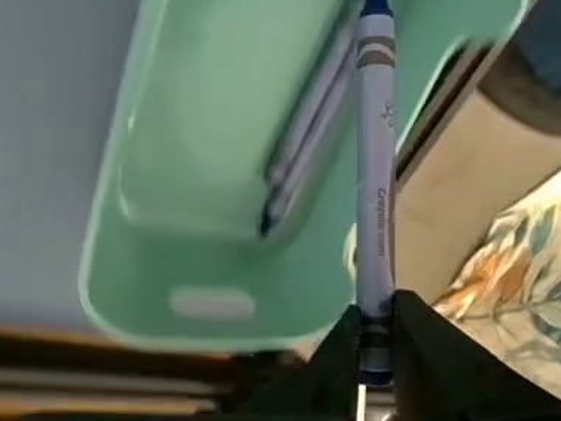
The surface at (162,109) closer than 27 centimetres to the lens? yes
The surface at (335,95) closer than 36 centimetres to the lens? yes
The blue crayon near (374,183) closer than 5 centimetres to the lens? no
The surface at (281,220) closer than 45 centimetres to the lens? yes
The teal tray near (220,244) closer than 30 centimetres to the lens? yes
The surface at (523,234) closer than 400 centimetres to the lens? yes
